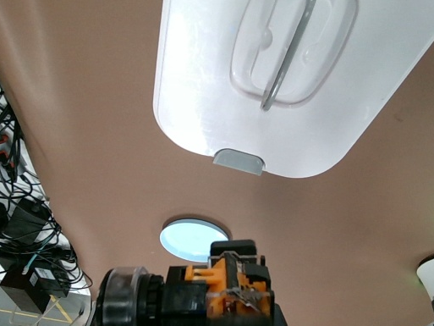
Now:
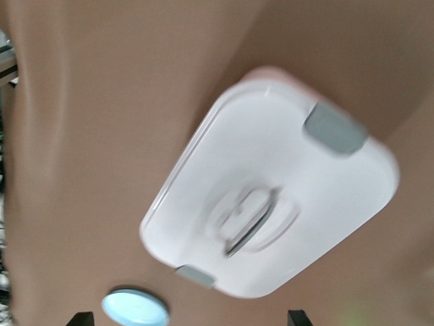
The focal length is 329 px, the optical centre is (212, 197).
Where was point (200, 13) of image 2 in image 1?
out of view
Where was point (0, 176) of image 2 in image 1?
[13, 122]
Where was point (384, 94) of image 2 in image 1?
out of view
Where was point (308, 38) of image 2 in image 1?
out of view
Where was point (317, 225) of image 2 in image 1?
[391, 21]
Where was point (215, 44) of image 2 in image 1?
out of view
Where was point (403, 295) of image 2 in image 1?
out of view
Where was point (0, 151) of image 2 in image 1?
[0, 90]
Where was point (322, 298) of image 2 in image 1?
[408, 177]
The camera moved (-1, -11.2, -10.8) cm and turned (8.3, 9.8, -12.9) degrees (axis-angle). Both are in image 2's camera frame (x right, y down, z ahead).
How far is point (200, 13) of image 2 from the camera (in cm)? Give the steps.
Same point in image 1: out of view, so can't triangulate
Estimated depth ≈ 42.9 cm
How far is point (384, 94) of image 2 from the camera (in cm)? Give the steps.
Same point in image 1: out of view, so can't triangulate
Estimated depth ≈ 45.4 cm
